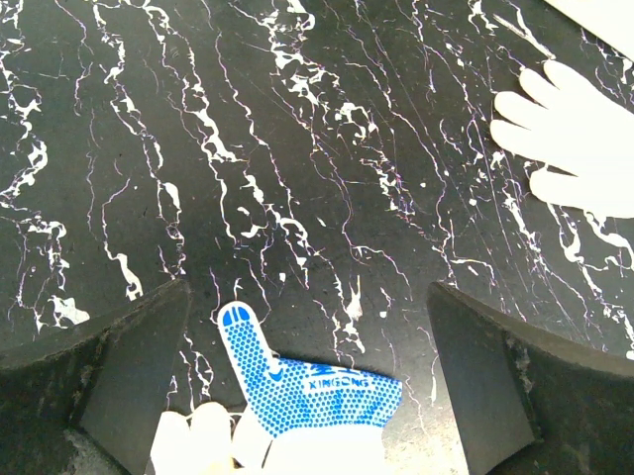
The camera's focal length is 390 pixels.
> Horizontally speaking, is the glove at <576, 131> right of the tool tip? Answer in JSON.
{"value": true}
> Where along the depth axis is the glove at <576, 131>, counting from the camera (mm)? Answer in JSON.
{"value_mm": 377}
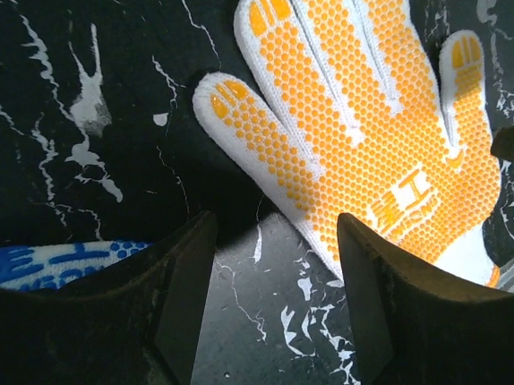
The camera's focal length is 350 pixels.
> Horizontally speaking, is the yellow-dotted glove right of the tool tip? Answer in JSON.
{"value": true}
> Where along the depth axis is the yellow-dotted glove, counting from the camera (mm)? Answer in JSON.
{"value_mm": 169}
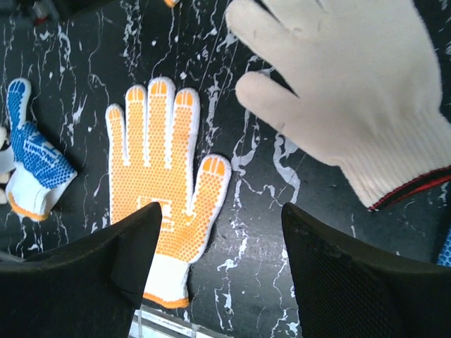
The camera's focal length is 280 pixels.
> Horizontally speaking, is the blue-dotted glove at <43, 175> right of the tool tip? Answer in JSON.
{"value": false}
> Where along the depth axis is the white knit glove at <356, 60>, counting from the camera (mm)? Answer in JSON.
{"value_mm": 205}
